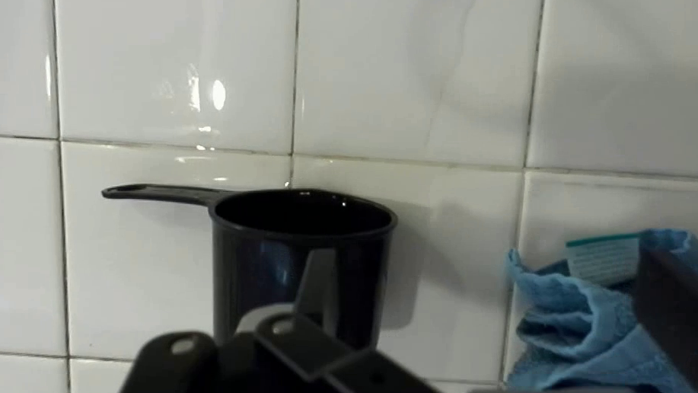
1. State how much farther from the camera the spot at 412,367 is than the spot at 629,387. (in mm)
48 millimeters
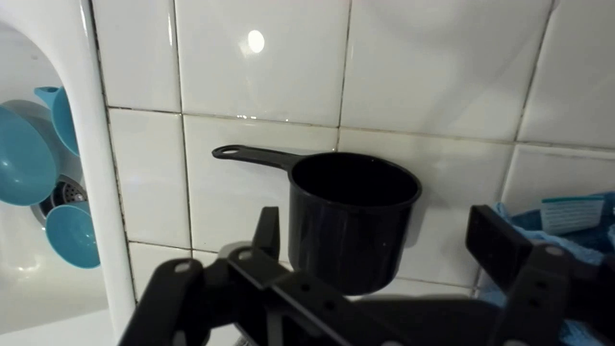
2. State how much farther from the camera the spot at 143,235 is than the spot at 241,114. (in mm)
50 millimeters
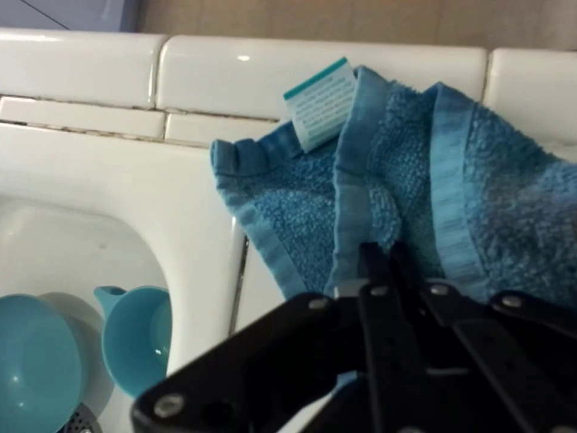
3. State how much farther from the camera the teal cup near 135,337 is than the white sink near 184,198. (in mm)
172 millimeters
